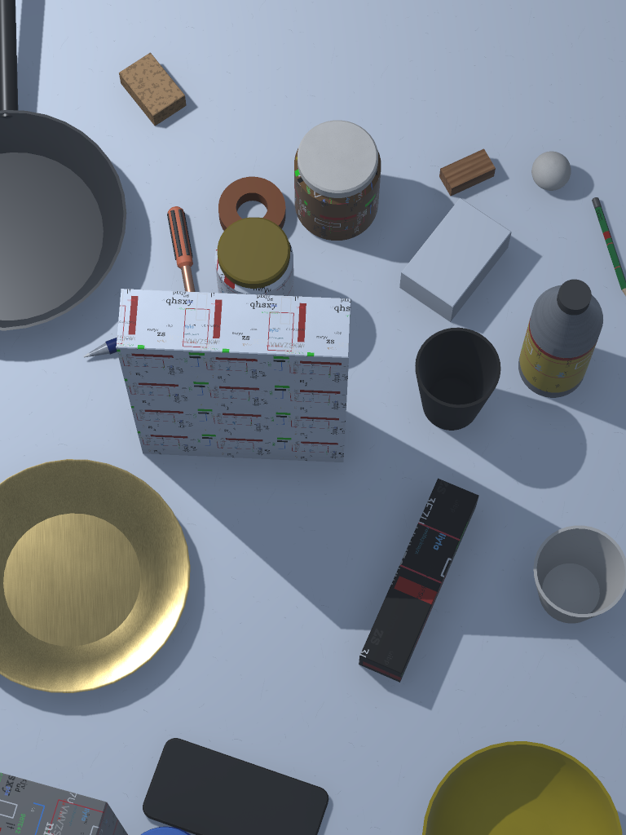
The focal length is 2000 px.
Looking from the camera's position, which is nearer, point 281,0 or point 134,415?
point 134,415

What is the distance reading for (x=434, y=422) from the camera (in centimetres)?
195.3

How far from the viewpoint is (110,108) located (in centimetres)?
207.8

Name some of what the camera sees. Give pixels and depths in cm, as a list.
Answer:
- cup (456, 376): 197.2 cm

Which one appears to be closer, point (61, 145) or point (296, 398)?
point (296, 398)

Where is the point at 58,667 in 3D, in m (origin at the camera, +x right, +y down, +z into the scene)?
(-0.238, 0.233, 1.872)

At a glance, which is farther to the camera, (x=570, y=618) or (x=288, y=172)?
(x=288, y=172)

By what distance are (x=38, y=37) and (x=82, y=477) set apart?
0.494 metres

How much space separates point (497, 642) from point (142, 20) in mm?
756

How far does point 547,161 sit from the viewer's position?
2016 mm

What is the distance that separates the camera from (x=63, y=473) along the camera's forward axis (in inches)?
75.89

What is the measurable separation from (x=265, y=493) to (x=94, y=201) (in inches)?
13.99

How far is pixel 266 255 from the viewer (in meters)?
1.891

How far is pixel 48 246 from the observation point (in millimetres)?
2022

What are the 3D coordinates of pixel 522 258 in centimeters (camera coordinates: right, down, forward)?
(21.1, -16.0, 202.3)

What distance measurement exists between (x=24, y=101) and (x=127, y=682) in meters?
0.623

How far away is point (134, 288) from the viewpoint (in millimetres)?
2012

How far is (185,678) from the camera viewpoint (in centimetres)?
188.2
